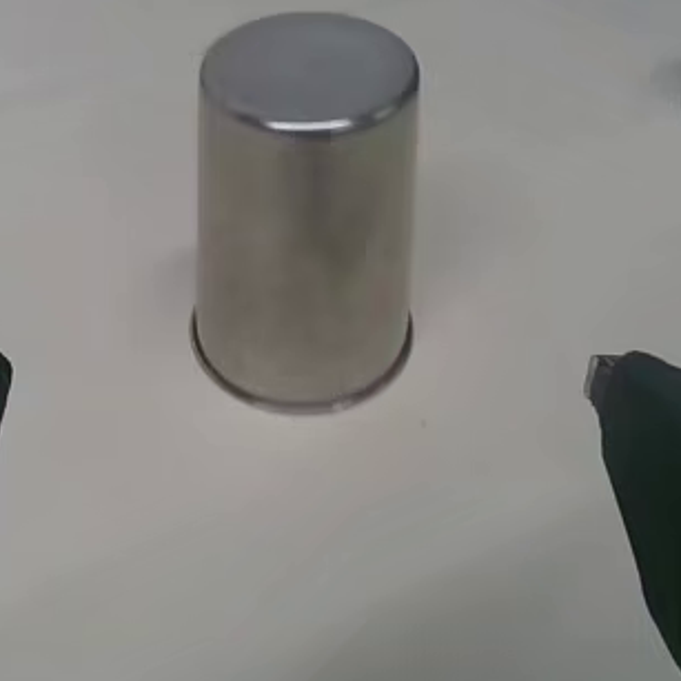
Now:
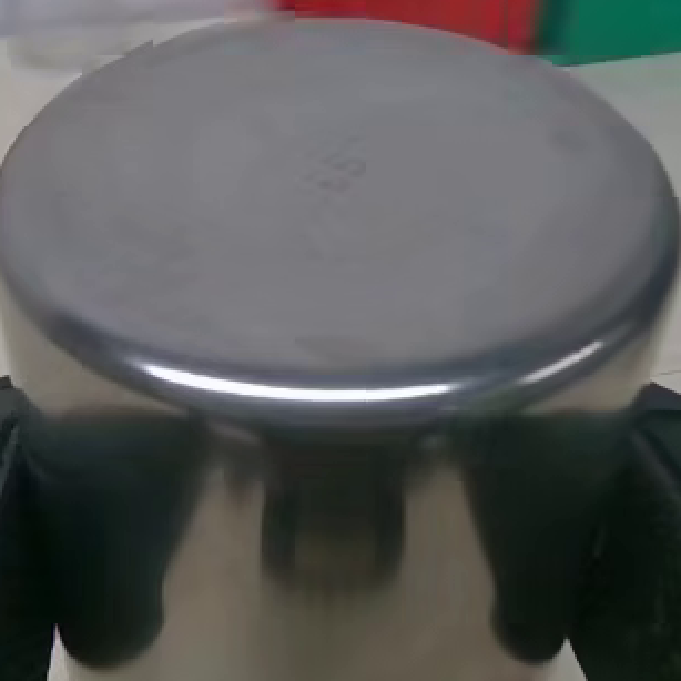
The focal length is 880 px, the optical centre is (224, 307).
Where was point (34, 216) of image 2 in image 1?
moved
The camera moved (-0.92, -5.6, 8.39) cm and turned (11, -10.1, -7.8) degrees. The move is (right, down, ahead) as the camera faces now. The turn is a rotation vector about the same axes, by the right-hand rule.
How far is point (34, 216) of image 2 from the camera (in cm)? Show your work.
Same point in image 1: it moved, so can't triangulate
Estimated depth: about 6.9 cm
